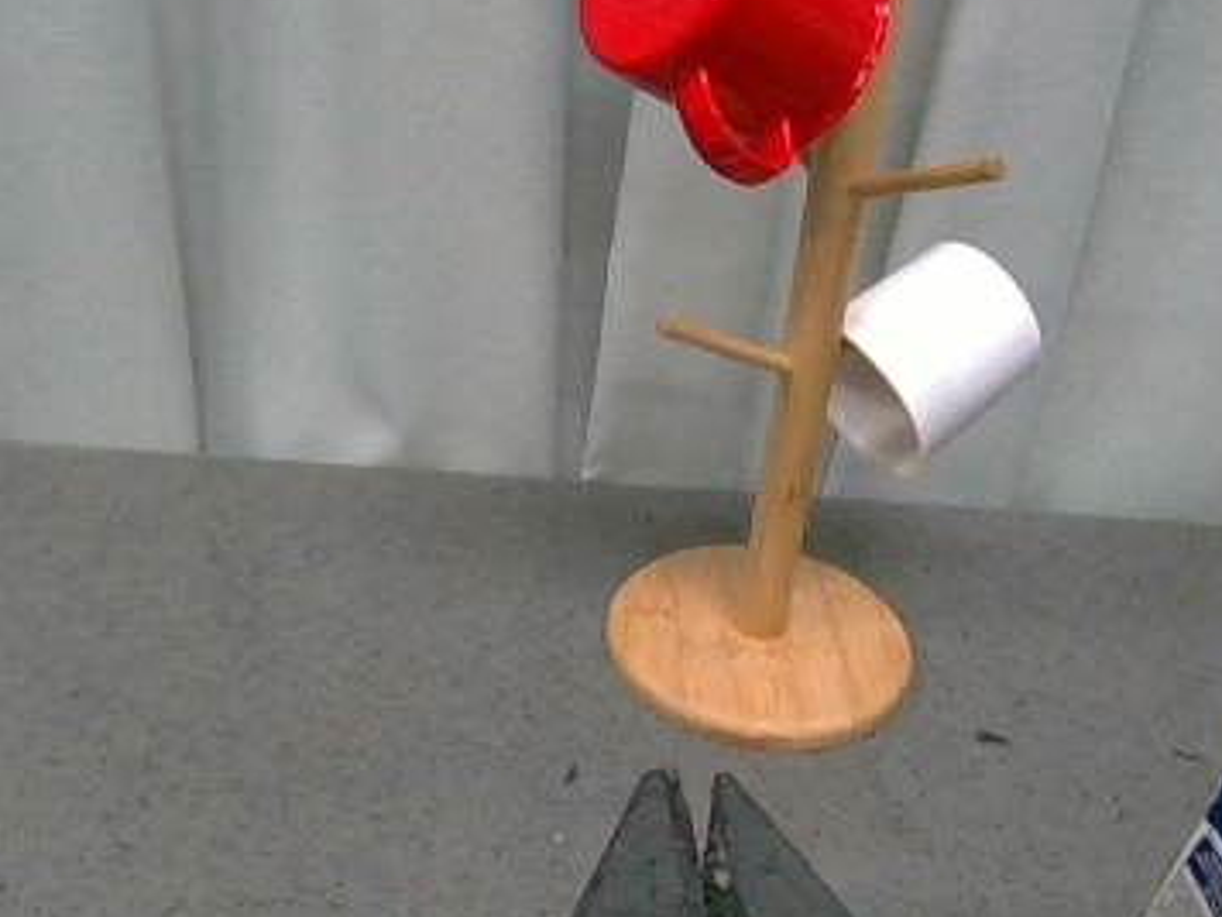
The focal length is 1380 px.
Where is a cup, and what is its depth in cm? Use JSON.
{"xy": [938, 334], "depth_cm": 50.6}
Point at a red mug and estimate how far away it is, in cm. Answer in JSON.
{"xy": [725, 1], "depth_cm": 38.3}
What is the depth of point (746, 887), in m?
0.085
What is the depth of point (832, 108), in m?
0.418
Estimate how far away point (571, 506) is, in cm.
68.9
